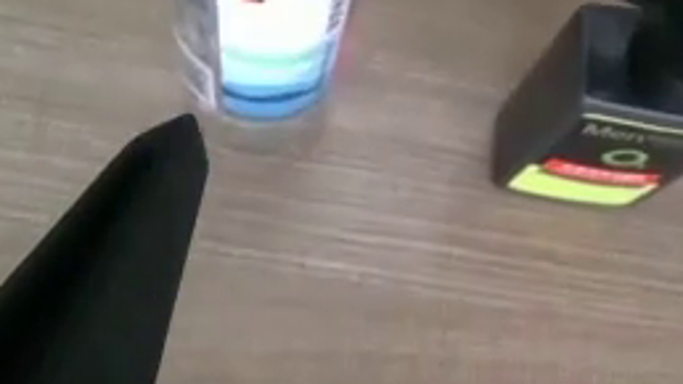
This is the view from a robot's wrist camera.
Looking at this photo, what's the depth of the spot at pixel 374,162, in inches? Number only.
14.1
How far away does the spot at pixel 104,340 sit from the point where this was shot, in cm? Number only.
9.2
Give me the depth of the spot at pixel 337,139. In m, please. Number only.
0.360
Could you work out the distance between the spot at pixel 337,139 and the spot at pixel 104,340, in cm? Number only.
27.2
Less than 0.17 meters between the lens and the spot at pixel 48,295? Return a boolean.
True
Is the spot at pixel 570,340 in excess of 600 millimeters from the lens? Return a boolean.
False
